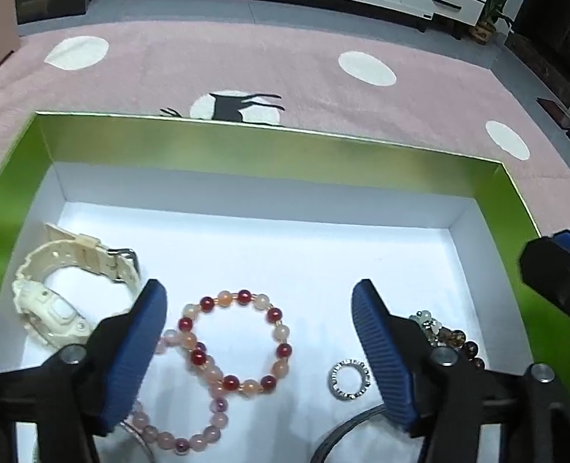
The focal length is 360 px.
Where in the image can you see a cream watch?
(52,283)

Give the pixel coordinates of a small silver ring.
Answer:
[349, 379]

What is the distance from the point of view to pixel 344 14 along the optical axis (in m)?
1.608

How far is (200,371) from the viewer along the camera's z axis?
16.1 cm

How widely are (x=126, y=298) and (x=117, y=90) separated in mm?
193

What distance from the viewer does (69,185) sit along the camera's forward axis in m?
0.183

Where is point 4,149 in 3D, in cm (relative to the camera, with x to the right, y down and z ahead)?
(-21.2, -5.7, 20.7)

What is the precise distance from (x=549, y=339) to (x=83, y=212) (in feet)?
0.910

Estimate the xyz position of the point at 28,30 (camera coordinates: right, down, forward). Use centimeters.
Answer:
(-107.2, -81.7, 104.4)

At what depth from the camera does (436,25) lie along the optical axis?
6.101ft

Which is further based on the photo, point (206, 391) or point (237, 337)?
point (237, 337)

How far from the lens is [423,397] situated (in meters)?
0.070

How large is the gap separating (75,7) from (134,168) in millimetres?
1550

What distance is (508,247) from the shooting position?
0.622 ft

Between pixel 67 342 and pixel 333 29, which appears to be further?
pixel 333 29

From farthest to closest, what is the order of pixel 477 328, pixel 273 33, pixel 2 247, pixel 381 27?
pixel 381 27
pixel 273 33
pixel 477 328
pixel 2 247

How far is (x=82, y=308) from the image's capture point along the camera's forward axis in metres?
0.164

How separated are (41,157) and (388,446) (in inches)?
9.23

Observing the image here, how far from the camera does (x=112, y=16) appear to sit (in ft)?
3.872
